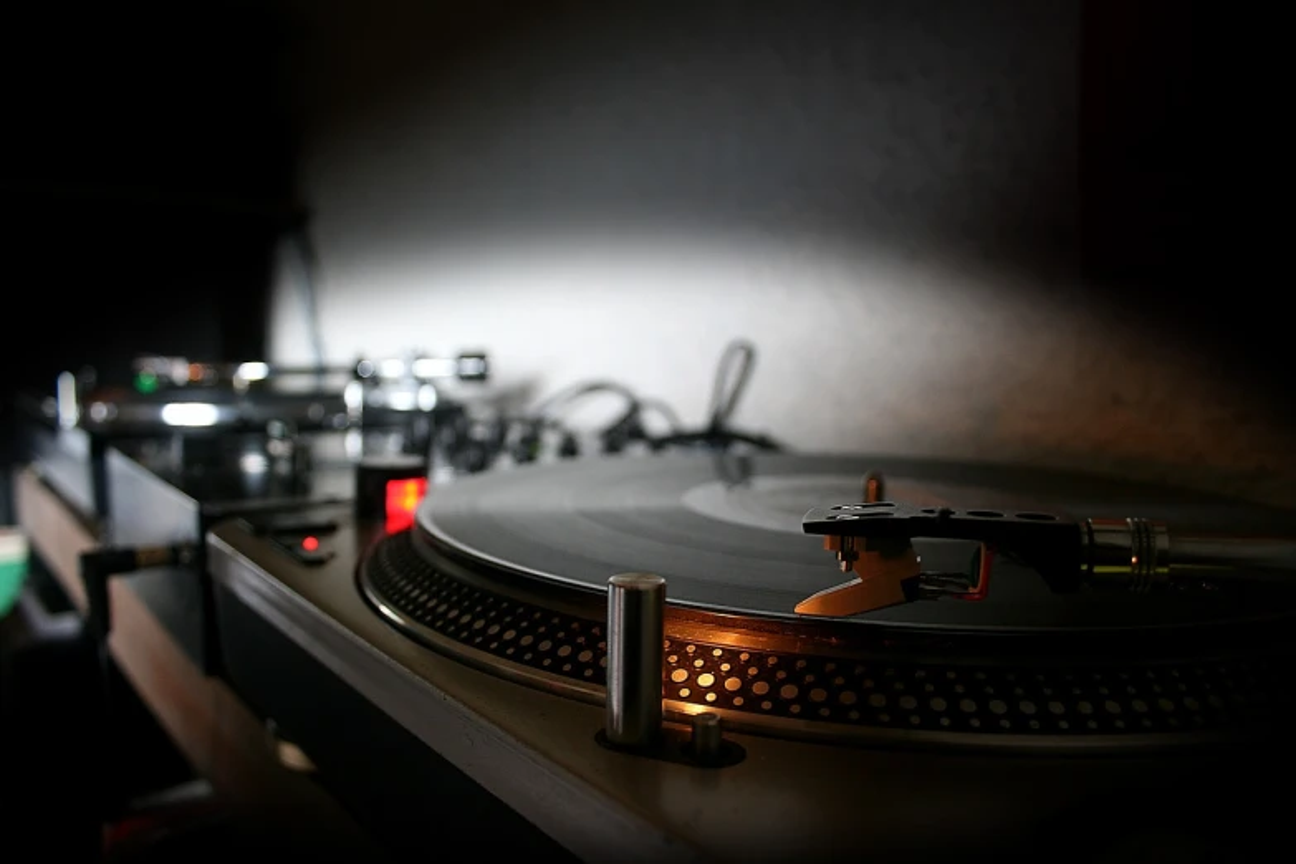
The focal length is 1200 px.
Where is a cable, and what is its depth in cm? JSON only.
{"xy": [310, 290], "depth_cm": 168.6}
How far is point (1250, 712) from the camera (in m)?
0.614
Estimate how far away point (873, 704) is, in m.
0.616
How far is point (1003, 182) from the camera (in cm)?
89.2
